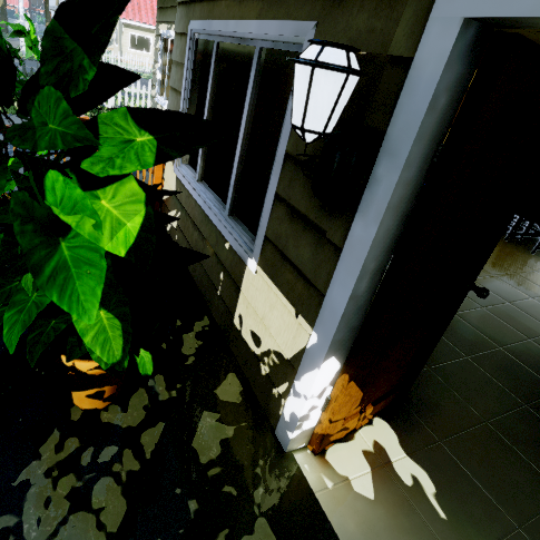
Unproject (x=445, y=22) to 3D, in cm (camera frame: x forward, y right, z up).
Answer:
(110, 53, 76)

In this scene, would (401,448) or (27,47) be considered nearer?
(401,448)

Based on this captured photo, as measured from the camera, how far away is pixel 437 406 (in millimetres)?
2724

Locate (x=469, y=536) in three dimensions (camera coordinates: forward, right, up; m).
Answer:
(2.01, 1.00, -1.34)

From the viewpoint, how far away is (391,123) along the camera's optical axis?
1.30 meters

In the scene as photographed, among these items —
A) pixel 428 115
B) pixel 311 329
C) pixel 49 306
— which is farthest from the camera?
pixel 311 329

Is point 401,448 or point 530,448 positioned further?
point 530,448

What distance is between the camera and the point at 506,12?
968 mm

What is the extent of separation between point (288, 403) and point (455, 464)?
114cm

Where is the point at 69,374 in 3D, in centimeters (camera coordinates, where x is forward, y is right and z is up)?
(180, -105, -54)

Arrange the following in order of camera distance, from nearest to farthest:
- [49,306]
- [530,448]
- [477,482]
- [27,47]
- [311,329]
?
1. [49,306]
2. [311,329]
3. [477,482]
4. [530,448]
5. [27,47]

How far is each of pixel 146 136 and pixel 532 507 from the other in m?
2.80

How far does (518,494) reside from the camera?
229cm

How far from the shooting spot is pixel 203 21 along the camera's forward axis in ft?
8.96

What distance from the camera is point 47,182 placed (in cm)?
80

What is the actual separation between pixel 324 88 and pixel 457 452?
235 cm

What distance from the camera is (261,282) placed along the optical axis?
7.38 feet

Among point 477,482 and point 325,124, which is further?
point 477,482

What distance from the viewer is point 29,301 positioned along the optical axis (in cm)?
122

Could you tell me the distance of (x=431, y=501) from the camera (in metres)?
2.11

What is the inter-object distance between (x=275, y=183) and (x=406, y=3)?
3.24ft

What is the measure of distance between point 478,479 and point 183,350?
6.44 ft

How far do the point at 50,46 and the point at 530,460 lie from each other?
3294 mm
